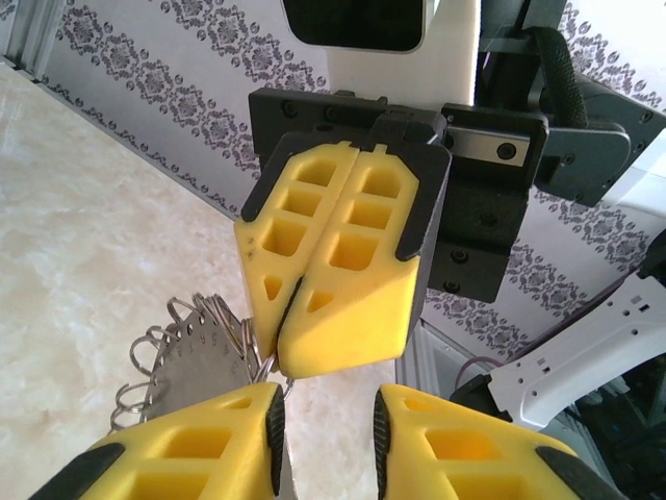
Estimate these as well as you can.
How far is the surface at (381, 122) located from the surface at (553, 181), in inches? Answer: About 5.1 in.
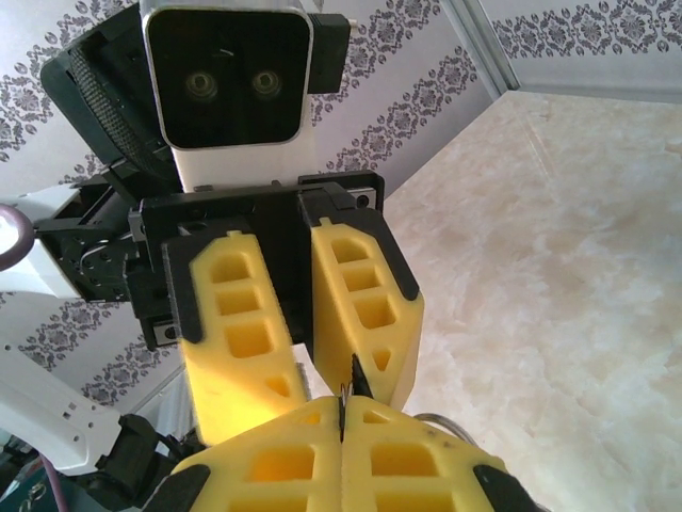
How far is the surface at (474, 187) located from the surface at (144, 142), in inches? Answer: About 19.6 in.
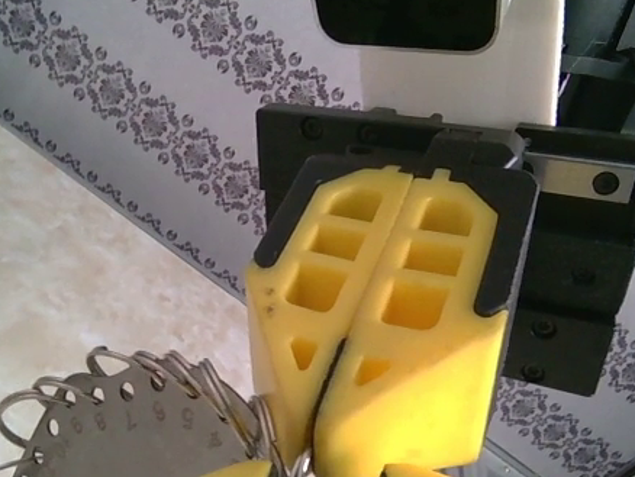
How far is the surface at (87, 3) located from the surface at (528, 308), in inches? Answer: About 25.3 in.
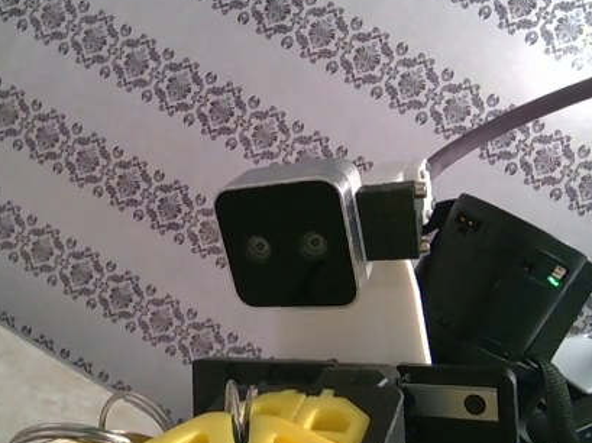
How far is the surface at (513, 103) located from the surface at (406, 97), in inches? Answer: About 4.7 in.
